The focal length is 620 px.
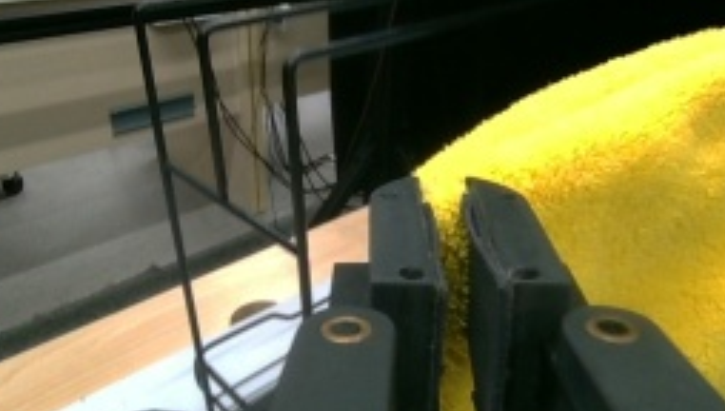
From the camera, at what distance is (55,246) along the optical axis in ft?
5.366

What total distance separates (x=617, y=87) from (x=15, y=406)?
43.6cm

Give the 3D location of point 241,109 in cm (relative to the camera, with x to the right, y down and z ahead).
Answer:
(-32.0, -25.4, 164.4)

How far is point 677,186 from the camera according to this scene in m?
0.133

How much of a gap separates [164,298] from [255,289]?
0.252ft

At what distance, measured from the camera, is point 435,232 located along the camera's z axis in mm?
92

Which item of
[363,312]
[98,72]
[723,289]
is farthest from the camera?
[98,72]

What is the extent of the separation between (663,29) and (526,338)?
1.280 m

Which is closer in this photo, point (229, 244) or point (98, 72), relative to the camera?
point (98, 72)

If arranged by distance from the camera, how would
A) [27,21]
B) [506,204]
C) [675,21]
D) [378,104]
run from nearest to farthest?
[506,204]
[27,21]
[675,21]
[378,104]

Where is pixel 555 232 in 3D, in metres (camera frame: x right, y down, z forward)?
(0.037, 0.005, 0.119)

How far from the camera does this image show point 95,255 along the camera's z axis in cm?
160.8

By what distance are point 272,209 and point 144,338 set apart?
1.309 meters

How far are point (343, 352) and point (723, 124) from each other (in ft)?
0.388

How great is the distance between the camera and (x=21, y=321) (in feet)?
4.547

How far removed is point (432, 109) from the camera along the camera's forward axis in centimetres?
162.9

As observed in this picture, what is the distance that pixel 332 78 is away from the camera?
5.025ft

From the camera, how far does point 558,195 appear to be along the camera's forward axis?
0.116 metres

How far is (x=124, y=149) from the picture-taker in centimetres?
215.8

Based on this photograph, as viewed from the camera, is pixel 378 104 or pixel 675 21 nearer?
pixel 675 21

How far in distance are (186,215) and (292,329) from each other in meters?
1.413

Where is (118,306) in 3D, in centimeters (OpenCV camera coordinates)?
(-55.6, 23.1, 142.6)

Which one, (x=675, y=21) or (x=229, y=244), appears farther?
(x=229, y=244)
